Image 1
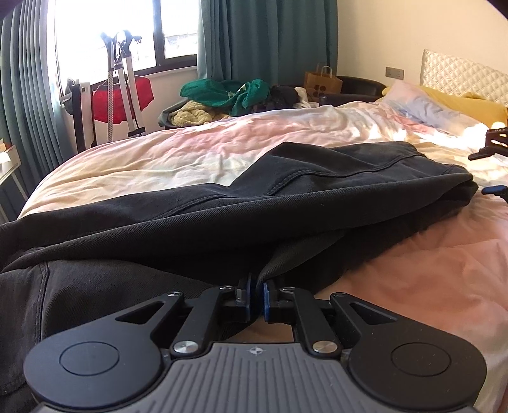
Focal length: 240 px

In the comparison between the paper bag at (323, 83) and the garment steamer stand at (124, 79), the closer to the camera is the garment steamer stand.
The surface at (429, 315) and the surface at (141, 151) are 608 millimeters apart.
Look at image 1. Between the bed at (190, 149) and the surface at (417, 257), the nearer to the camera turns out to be the surface at (417, 257).
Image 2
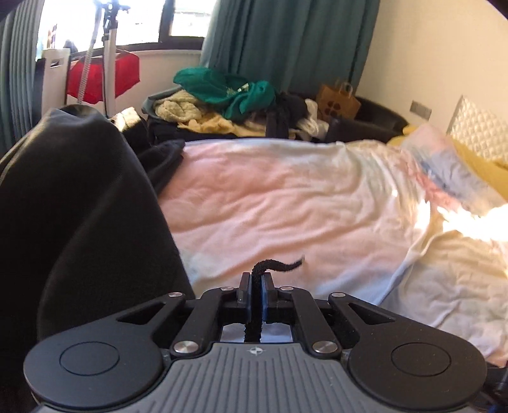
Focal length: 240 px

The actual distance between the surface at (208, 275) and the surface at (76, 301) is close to 148 millimeters.
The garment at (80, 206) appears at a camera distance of 153 millimeters.
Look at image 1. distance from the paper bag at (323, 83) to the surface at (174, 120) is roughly 1175 millimeters
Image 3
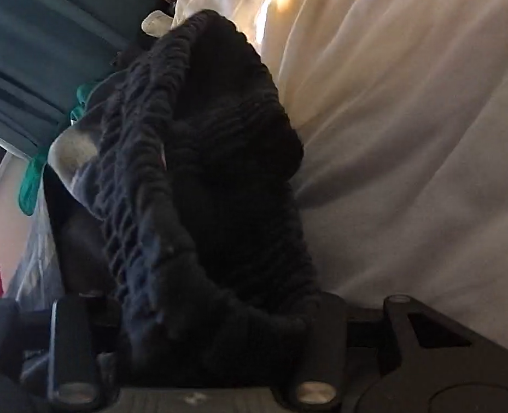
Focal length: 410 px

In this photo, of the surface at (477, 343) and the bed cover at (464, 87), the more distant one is the bed cover at (464, 87).
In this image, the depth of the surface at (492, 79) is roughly 124 millimeters.
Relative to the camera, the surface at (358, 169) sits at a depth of 162 millimeters.
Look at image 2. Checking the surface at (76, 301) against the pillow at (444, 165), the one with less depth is the surface at (76, 301).
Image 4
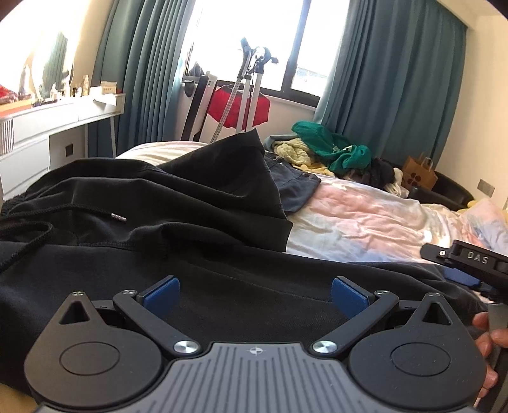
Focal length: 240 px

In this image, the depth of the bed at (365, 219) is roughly 581 millimeters.
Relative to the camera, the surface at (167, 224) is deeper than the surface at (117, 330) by 203 millimeters.
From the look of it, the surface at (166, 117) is 1581 millimeters from the camera.
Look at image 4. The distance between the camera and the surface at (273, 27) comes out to 1458 millimeters.
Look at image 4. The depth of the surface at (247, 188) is 352 millimeters.
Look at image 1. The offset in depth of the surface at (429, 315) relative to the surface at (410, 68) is -1026 millimeters.
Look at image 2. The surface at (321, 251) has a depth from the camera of 320 millimeters.
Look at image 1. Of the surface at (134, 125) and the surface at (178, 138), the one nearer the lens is the surface at (178, 138).
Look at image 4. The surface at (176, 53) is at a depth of 1346 millimeters.
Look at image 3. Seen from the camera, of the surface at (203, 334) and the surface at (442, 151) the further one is the surface at (442, 151).
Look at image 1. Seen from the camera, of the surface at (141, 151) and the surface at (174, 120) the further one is the surface at (174, 120).
